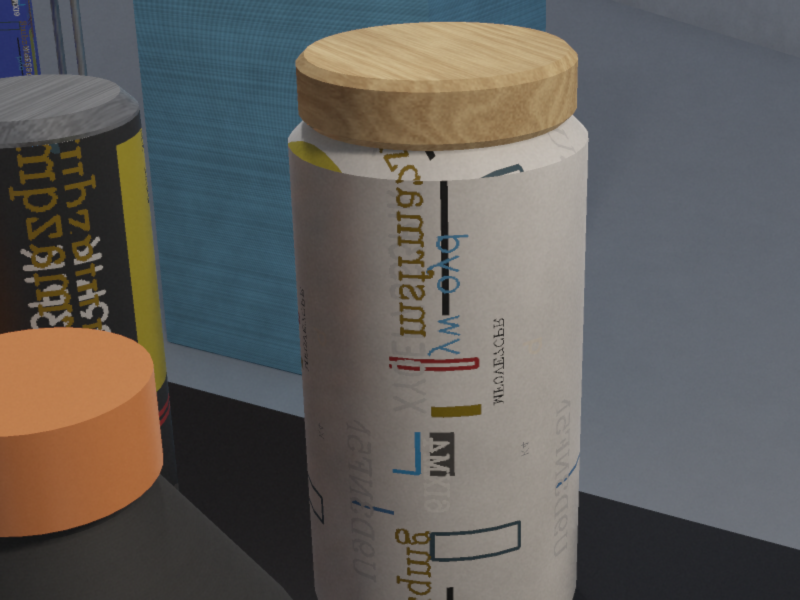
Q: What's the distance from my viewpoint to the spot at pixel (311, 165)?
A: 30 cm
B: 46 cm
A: A: 30 cm
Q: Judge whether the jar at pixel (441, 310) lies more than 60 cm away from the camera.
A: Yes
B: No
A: B: No
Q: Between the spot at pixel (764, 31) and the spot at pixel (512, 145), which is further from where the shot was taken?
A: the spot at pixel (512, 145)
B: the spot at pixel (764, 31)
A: B: the spot at pixel (764, 31)
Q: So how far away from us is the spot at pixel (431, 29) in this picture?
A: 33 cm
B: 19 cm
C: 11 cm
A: A: 33 cm
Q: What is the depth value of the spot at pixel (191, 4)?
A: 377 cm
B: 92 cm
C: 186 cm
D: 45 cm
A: C: 186 cm
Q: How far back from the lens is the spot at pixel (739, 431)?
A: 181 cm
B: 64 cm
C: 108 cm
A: A: 181 cm
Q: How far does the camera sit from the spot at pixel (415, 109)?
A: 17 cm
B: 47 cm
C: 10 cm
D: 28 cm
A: D: 28 cm
